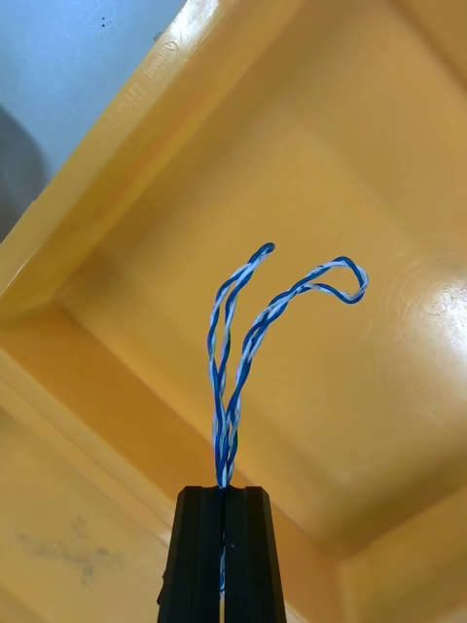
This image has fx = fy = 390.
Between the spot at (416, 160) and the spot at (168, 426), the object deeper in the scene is the spot at (168, 426).
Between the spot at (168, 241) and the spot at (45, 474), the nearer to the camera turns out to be the spot at (168, 241).
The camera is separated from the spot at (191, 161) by 23.0 cm.
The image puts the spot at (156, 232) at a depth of 24.5 cm.
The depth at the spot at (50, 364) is 22.8 cm.
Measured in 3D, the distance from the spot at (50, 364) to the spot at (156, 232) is 10.3 cm.
